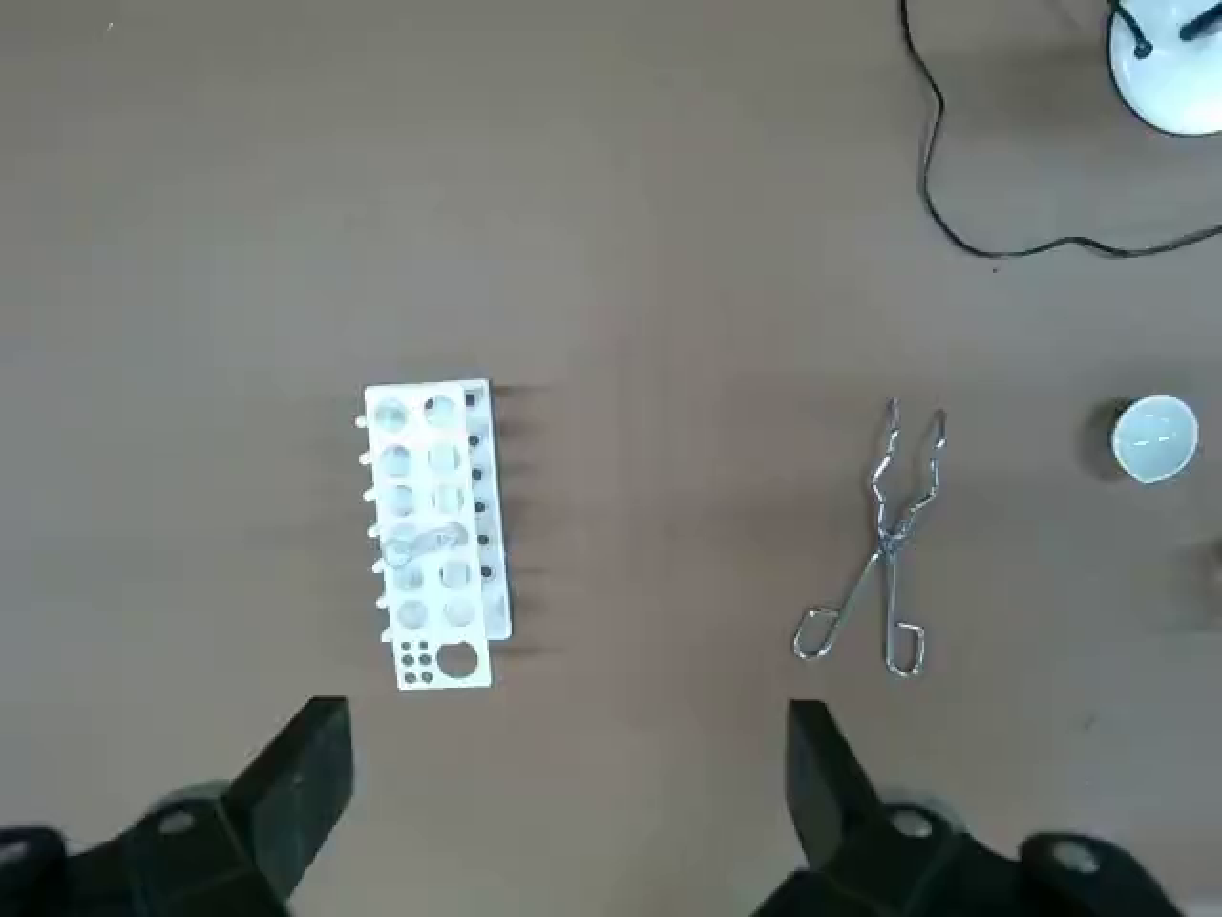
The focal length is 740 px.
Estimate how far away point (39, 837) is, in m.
0.10
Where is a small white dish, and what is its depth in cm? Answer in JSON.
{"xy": [1156, 434], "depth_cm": 57.6}
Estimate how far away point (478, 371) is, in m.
0.60
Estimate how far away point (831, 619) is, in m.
0.63
